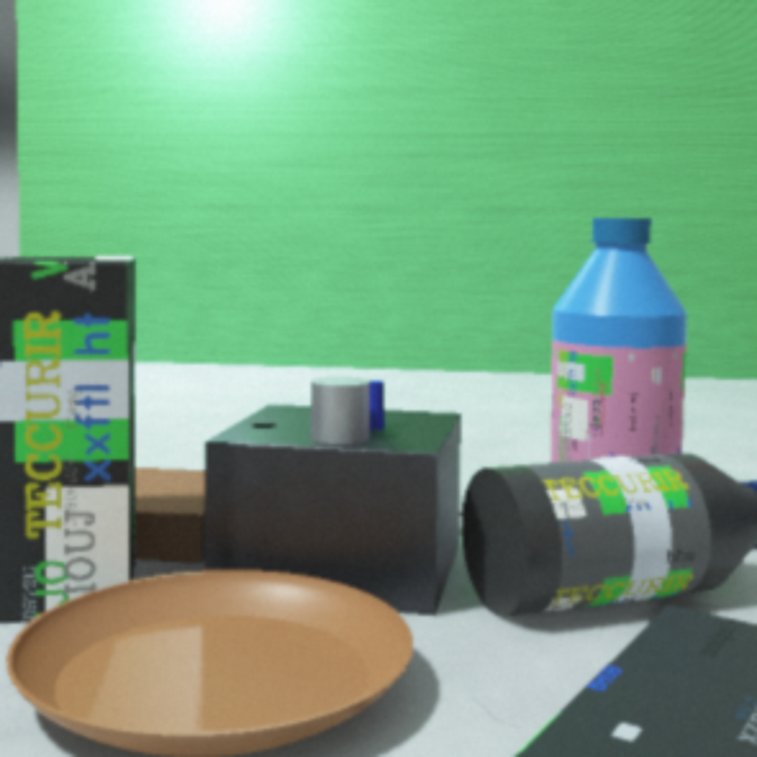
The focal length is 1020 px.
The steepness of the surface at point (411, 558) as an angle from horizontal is 90°.
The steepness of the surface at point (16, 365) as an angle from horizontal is 90°.
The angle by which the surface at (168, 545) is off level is 90°.
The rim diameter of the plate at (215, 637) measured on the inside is 5 in.
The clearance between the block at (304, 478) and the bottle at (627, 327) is 3 in.
